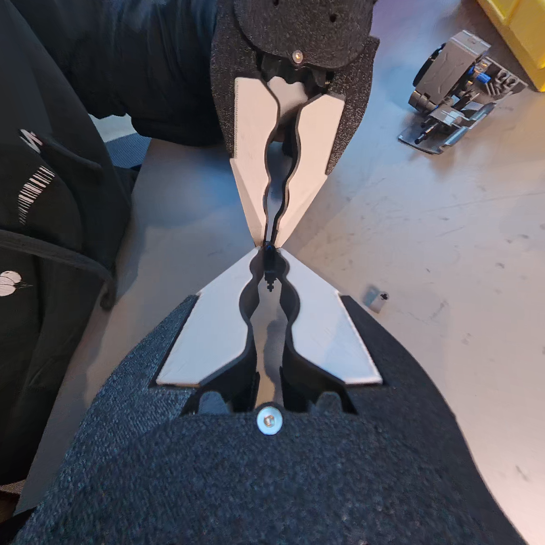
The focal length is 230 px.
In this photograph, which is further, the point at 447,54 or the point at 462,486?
the point at 447,54

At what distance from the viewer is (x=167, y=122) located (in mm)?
276

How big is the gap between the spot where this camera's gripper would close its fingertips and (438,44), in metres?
0.297

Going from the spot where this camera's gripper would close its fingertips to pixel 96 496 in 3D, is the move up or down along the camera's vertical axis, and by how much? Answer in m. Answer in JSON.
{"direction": "down", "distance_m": 0.055}

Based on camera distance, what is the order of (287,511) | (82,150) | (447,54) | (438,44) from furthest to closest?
1. (438,44)
2. (82,150)
3. (447,54)
4. (287,511)

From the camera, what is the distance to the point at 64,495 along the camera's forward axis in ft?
0.144

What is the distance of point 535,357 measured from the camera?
5.25 inches

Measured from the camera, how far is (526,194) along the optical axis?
166mm

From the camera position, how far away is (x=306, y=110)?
0.133 metres

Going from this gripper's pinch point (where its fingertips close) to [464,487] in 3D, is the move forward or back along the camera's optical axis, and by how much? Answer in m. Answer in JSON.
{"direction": "back", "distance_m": 0.107}

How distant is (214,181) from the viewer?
0.827 feet

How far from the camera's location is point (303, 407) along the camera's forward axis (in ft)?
0.506

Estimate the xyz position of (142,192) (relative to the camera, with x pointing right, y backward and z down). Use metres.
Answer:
(-0.156, -0.276, -0.096)

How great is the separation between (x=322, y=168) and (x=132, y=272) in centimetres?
20.8

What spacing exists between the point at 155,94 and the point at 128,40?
4.1 centimetres

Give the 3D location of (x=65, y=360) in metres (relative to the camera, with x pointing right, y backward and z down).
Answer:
(-0.185, -0.204, 0.079)

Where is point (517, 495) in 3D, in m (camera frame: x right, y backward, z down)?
(0.125, -0.116, 0.114)

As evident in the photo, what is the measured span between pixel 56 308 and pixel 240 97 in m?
0.213

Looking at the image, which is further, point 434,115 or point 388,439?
point 434,115

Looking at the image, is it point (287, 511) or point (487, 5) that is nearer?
point (287, 511)

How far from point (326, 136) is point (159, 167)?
232 millimetres

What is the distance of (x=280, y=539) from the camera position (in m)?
0.037

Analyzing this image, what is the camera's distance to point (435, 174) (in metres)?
0.190

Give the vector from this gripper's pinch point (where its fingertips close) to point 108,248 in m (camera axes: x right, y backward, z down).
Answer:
(-0.161, -0.072, -0.009)

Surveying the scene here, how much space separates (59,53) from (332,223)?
29.0 centimetres

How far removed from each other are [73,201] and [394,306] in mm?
266

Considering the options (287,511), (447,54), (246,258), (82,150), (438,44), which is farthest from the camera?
(438,44)
